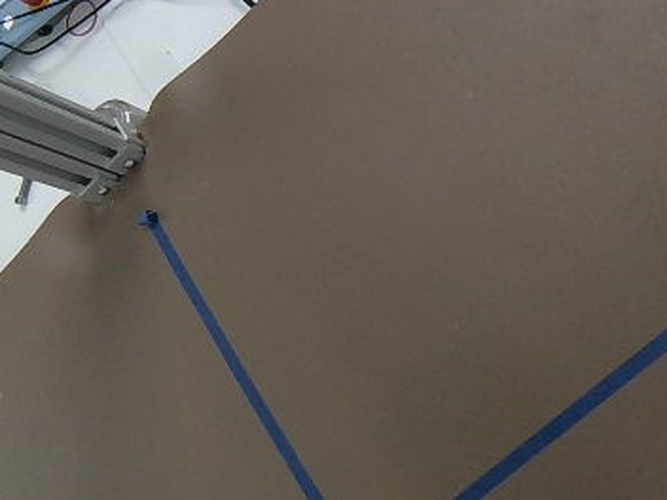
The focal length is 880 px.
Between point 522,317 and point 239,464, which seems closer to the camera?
point 522,317

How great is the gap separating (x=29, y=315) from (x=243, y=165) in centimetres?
24.0

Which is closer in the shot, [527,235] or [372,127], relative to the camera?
[527,235]

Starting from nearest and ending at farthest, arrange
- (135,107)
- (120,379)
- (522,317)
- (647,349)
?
(647,349) → (522,317) → (120,379) → (135,107)

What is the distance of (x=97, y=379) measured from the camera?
70.6 cm

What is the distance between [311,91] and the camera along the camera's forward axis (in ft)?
2.14

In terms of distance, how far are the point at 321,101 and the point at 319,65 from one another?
0.03 metres

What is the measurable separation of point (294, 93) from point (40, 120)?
0.18m

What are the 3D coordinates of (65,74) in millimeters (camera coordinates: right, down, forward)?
(-285, -187, 949)

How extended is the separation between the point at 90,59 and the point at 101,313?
34.0cm

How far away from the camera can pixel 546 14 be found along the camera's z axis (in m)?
0.57

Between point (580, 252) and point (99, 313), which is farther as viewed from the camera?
point (99, 313)

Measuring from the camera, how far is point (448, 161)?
584 millimetres

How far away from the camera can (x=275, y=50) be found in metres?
0.68

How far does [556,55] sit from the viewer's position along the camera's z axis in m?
0.56

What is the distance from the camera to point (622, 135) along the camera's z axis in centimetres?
52.8

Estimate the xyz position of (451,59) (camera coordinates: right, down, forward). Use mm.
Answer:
(81, -131, 597)

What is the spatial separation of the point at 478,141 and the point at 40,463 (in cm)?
43.7

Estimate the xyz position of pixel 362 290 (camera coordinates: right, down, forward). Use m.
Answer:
(0.020, 0.028, 0.599)

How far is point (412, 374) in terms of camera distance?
1.868ft

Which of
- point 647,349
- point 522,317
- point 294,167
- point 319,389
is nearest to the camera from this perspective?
point 647,349

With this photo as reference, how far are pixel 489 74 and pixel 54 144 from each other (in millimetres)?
324

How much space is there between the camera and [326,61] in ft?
2.13
